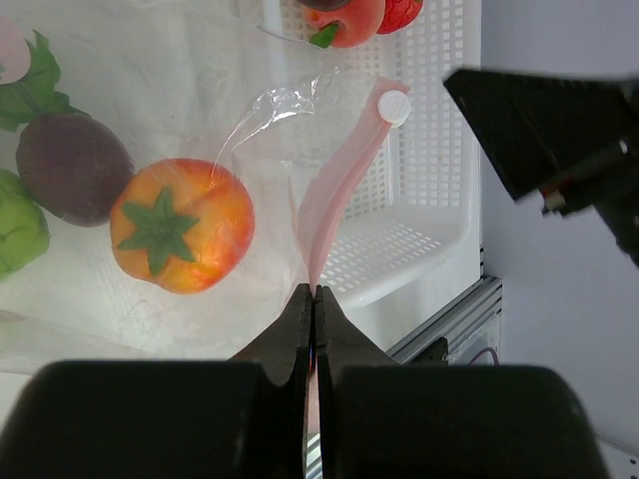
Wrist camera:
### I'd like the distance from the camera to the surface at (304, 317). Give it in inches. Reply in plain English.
Around 4.2 inches.

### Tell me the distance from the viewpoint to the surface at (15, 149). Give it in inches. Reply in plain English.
Its depth is about 9.9 inches.

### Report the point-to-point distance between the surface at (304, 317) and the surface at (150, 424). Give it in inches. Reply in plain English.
Looks like 3.0 inches.

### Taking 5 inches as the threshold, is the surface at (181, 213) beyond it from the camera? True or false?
true

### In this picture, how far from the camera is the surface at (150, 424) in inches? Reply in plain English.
Maybe 1.2 inches.

